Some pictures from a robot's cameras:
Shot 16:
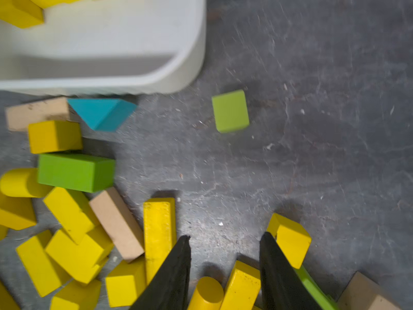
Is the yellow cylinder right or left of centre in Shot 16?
Left
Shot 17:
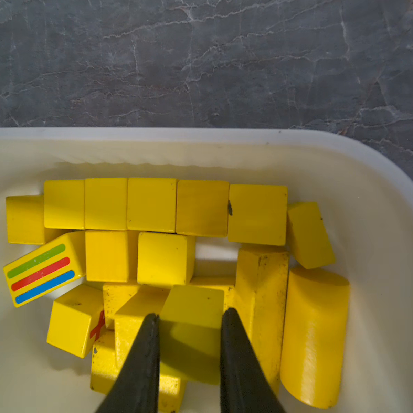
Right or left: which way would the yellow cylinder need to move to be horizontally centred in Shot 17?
Left
